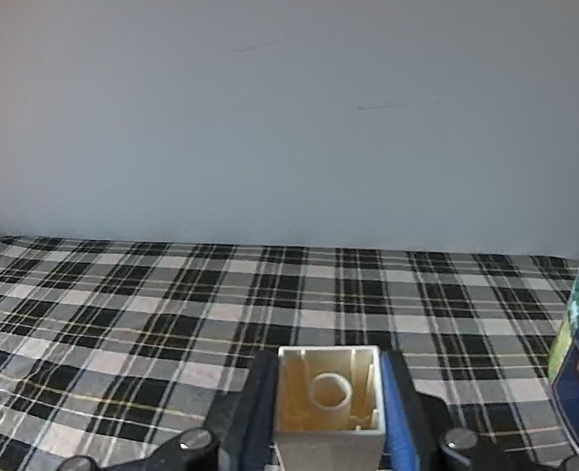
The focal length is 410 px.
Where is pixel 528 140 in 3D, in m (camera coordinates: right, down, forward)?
(0.229, -0.096, 0.335)

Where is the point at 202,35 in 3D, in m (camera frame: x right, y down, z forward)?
(-0.082, -0.182, 0.330)

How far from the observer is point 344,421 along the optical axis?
0.108m

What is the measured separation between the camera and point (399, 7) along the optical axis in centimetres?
30.3

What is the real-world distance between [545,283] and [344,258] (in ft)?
0.653

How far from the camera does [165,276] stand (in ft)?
1.126

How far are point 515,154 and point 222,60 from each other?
0.290 meters

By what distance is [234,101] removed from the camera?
353mm

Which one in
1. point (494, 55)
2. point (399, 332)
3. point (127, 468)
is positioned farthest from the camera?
point (494, 55)

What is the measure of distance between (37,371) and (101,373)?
0.051 meters

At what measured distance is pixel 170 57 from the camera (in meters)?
0.340

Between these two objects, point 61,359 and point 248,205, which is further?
point 248,205

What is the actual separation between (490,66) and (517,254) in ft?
0.654

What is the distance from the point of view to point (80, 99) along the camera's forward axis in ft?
1.182

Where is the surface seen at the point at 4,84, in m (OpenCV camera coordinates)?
(-0.333, -0.178, 0.358)

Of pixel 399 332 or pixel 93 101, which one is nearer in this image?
pixel 399 332

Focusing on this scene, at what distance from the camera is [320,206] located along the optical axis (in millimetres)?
384

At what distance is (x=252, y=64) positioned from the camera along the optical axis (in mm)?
338

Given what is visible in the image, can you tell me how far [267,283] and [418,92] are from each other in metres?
0.215

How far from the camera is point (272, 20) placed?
0.320 meters

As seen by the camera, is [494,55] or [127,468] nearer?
[127,468]

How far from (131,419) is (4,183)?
1.225ft

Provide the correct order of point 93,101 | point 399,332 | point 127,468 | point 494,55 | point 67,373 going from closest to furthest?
point 127,468 < point 67,373 < point 399,332 < point 494,55 < point 93,101
